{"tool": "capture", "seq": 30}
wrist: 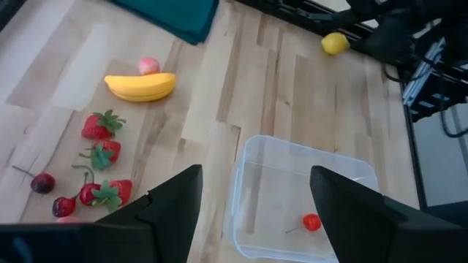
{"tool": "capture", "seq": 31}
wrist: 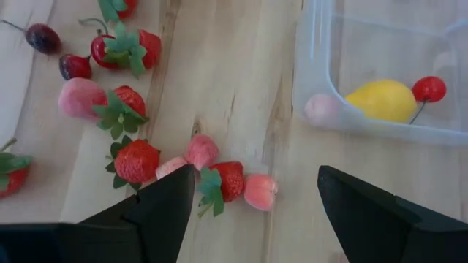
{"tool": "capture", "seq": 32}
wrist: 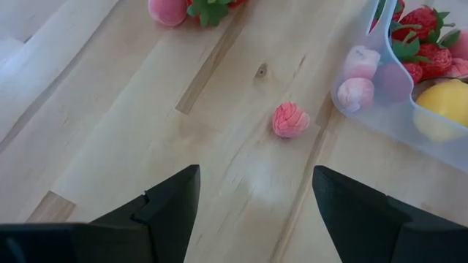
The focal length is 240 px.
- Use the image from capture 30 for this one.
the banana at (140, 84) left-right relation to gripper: left
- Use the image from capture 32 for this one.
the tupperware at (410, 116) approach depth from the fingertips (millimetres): 70
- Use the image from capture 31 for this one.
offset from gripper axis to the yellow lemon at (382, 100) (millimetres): right 107, up 16
